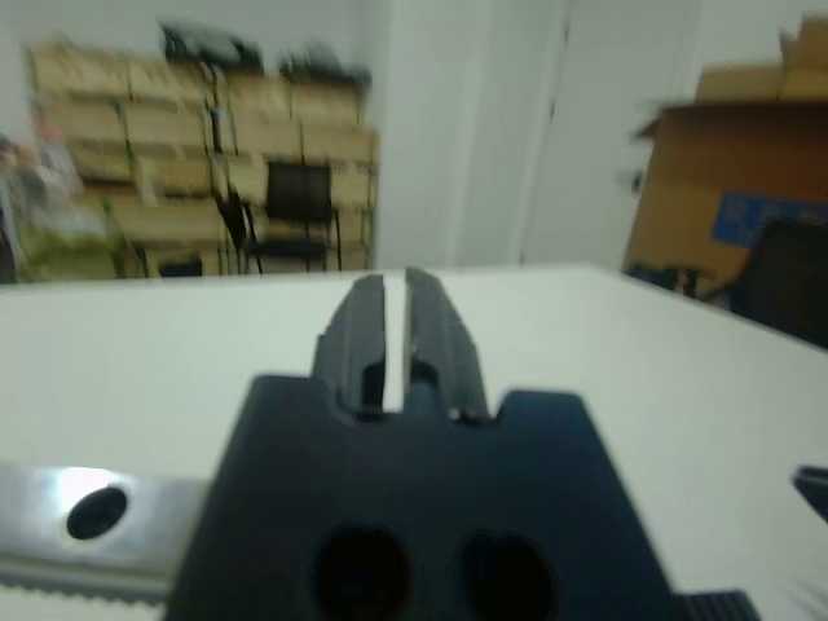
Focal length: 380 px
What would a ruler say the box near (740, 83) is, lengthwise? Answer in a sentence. The longest visible dimension of the box near (740, 83) is 30.5 centimeters.
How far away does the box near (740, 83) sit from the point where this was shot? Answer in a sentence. The box near (740, 83) sits 141.0 centimeters from the camera.
